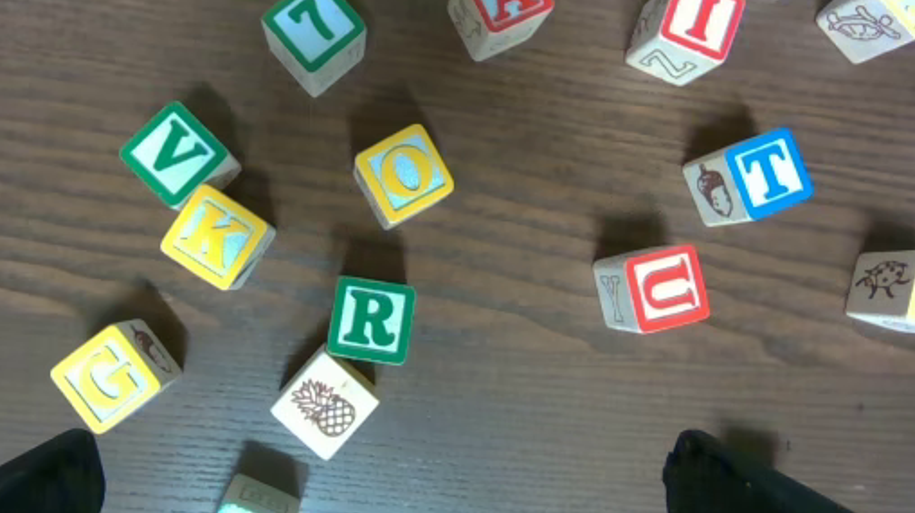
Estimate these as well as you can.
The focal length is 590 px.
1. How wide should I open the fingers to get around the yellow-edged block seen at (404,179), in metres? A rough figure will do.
Close to 0.03 metres.
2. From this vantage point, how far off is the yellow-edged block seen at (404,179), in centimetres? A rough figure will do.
Its depth is about 22 centimetres.
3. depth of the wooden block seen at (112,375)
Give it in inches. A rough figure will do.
About 8 inches from the camera.
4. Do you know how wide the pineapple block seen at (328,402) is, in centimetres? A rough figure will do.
My estimate is 3 centimetres.
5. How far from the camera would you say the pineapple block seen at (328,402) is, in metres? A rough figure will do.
Depth: 0.22 metres.
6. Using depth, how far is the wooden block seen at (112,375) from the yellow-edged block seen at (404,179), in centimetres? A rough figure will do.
I get 13 centimetres.
